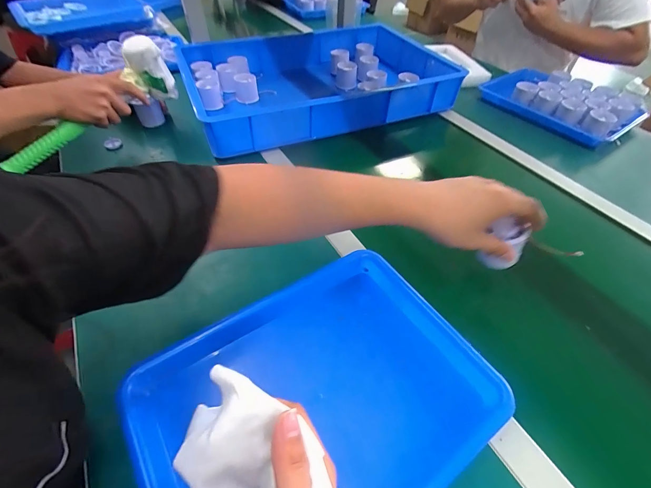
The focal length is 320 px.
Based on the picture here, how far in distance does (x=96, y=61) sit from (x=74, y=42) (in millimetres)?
68

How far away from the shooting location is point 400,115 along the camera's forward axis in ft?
2.366

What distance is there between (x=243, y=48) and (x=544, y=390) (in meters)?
0.970

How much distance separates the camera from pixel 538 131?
0.722 metres

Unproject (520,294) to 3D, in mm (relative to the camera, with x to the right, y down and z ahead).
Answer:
(282, 73, 462)

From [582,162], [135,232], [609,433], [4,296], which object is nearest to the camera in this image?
[4,296]

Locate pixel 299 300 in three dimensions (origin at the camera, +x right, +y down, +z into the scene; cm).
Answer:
(-3.3, 7.2, 40.7)

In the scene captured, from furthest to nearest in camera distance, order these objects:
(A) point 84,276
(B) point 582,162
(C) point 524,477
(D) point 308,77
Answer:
(D) point 308,77, (B) point 582,162, (C) point 524,477, (A) point 84,276

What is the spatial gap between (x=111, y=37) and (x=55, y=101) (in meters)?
0.599

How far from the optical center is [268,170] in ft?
1.042

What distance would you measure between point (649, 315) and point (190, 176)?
592 mm

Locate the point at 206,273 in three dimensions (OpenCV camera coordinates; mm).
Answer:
(-172, 42, 468)

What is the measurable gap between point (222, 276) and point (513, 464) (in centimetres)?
40.3

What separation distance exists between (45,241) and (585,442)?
0.618m

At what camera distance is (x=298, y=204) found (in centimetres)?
33.9

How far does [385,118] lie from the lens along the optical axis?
709mm

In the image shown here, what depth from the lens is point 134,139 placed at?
0.729 meters

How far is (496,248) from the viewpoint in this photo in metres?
0.371

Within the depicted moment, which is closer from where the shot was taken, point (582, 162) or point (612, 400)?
point (612, 400)

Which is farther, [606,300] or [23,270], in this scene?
[606,300]

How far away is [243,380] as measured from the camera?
0.824 ft

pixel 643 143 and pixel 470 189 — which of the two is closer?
pixel 470 189

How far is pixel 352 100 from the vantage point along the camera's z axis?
0.637m
